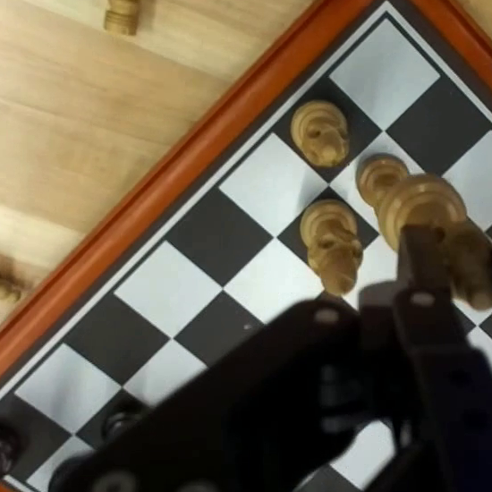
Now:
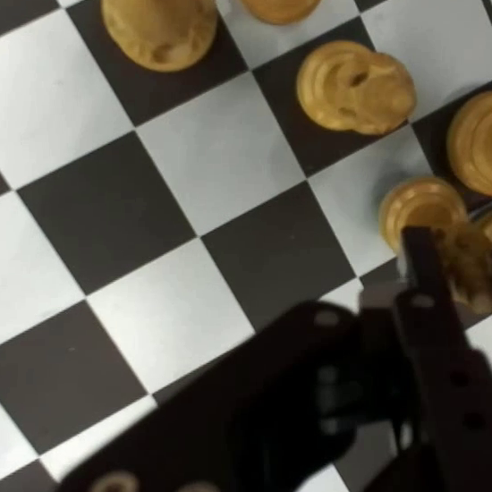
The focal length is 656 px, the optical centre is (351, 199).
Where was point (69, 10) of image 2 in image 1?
[279, 236]
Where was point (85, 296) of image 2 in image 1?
hidden
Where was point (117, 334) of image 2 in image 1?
hidden
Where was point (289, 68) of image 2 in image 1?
hidden
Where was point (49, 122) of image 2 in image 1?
[285, 294]
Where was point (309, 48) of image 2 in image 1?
hidden
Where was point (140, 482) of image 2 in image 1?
on the gripper
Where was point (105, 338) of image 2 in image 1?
hidden
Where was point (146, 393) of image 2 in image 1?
hidden
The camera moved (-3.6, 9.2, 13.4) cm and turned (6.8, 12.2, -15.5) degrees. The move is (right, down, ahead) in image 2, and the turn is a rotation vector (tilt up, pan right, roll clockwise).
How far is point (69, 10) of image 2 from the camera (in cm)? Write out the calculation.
In image 1: (279, 236)
Lens distortion: small
Without the rotation = (279, 236) rotated by (-6.8, -12.2, 15.5) degrees = (113, 276)
Disparity in y = 276 - 10 = 266 px
Pixels from centre = 276 - 199 = 77 px
Depth = (focal length * move down - pixels from centre * move ahead) / disparity = (656 * 9.2 - 77 * 13.4) / 266 = (6035.2 - 1031.8) / 266 = 5003.4 / 266 = 18.8 cm
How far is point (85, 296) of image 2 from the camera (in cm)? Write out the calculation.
In image 1: hidden, so can't triangulate
Depth ~ 20.6 cm
